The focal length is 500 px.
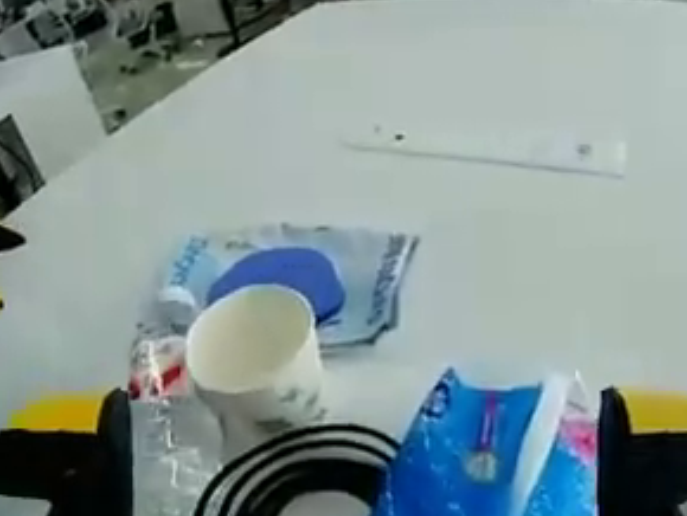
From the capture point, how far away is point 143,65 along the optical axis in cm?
386.6

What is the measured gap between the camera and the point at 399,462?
9.55 inches

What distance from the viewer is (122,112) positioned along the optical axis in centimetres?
307.8

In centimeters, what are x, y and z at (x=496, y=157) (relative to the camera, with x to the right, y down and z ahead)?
(15.5, -9.9, 48.2)

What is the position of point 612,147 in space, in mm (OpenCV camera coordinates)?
(273, -103, 446)

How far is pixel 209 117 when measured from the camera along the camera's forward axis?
72.6 cm

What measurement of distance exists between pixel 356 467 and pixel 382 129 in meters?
0.408

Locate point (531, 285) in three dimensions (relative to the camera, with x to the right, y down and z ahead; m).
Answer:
(0.138, 0.023, 0.352)

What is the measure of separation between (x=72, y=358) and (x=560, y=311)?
0.401 meters

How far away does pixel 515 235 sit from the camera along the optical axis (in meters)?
0.395

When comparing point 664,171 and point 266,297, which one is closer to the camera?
point 266,297

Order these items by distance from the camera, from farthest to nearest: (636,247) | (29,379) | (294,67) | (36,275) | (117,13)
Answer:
(117,13)
(294,67)
(36,275)
(29,379)
(636,247)

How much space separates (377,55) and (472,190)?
1.398 feet

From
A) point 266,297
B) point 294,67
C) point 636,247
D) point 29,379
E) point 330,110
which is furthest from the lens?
point 294,67

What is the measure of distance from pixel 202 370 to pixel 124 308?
20.9 cm

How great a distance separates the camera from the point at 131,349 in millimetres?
393

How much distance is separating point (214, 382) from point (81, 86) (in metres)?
2.147

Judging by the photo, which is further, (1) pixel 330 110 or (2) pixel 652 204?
(1) pixel 330 110

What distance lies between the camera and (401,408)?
307 mm

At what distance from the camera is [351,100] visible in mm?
659

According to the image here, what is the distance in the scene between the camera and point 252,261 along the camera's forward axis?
428 mm

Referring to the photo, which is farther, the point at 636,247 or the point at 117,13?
the point at 117,13

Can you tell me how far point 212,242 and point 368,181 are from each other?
6.62 inches
